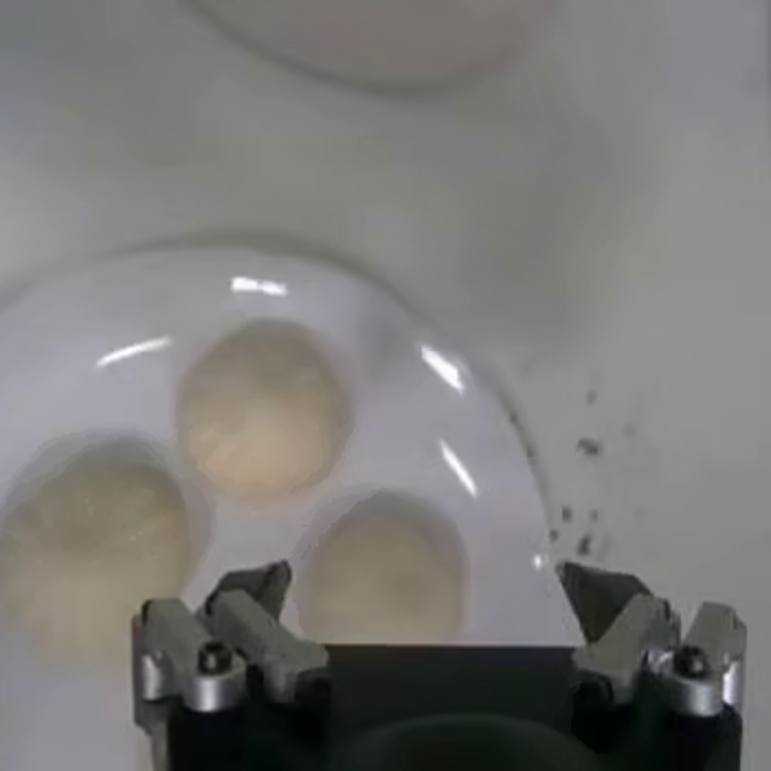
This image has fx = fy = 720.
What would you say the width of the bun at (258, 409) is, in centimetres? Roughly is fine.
8 cm
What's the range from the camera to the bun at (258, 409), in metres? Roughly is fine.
0.34 m
